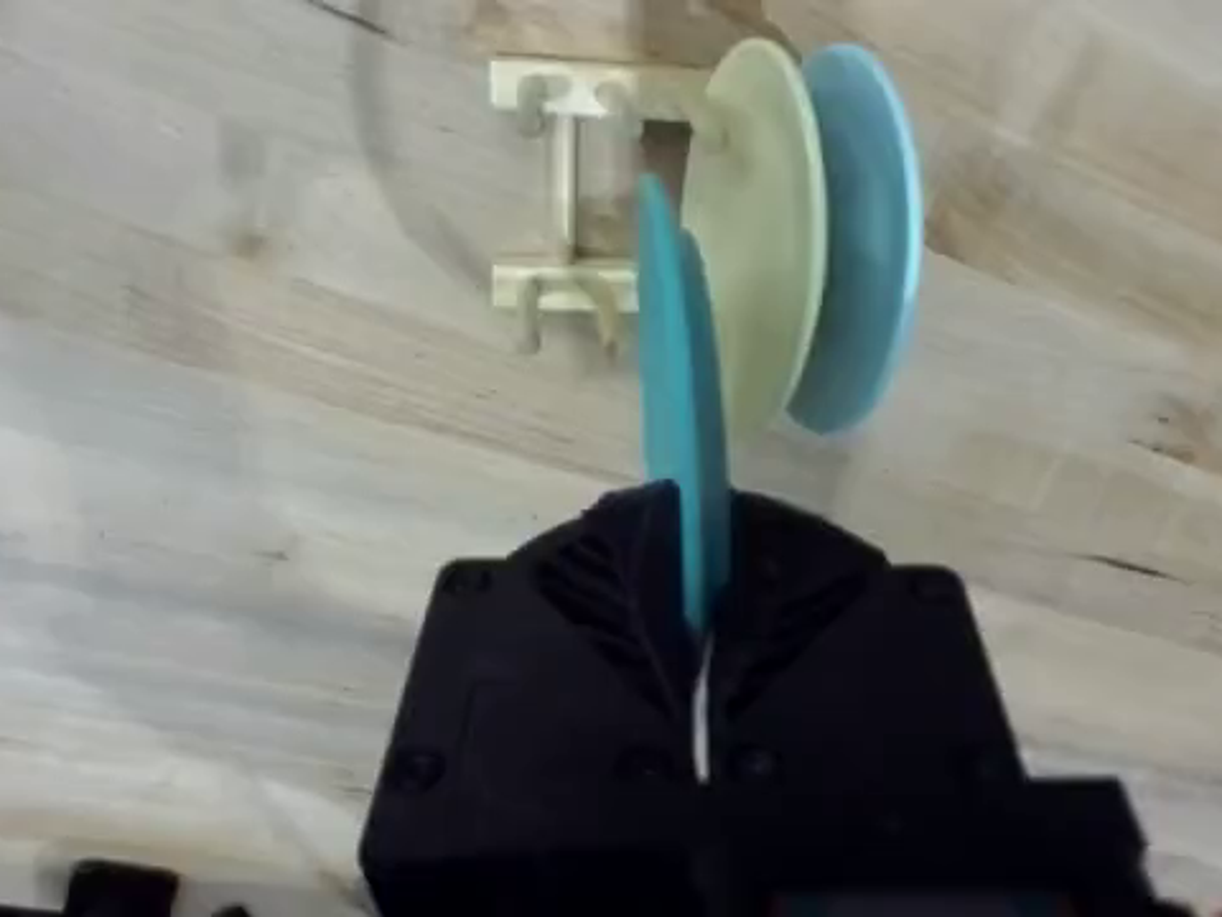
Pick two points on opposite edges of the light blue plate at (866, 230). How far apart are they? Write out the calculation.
Real size ≈ 10.1 cm
Edge pixels: (850, 425), (867, 51)
Size in pixels = √((867 - 850)² + (425 - 51)²) = 374 px
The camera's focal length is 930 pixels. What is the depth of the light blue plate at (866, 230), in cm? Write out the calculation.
Distance from the camera = focal length × real size / size in pixels = 930 × 10.1 / 374 = 25.1 cm
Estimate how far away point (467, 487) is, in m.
0.38
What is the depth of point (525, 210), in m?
0.33
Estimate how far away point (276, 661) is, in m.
0.41
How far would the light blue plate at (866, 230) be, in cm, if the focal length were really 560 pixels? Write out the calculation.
Distance from the camera = focal length × real size / size in pixels = 560 × 10.1 / 374 = 15.1 cm
